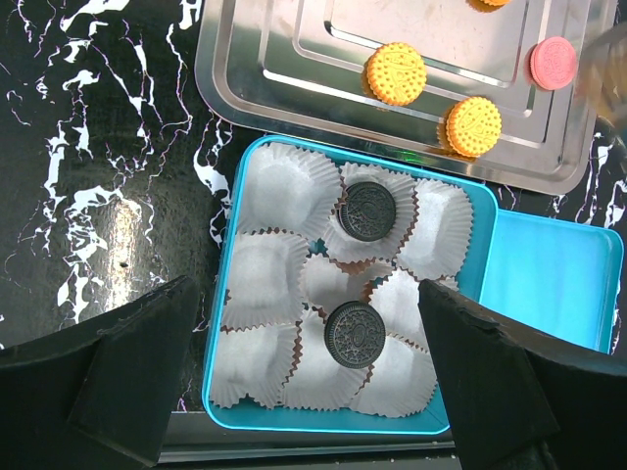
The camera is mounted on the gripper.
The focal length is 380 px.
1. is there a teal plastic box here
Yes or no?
Yes
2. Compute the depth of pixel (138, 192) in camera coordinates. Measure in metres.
Around 0.263 m
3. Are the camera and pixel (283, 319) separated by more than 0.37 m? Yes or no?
No
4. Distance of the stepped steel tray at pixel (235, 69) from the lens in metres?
Around 0.272 m
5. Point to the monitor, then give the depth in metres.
Not visible
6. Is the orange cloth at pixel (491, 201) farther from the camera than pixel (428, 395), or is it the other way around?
No orange cloth in view
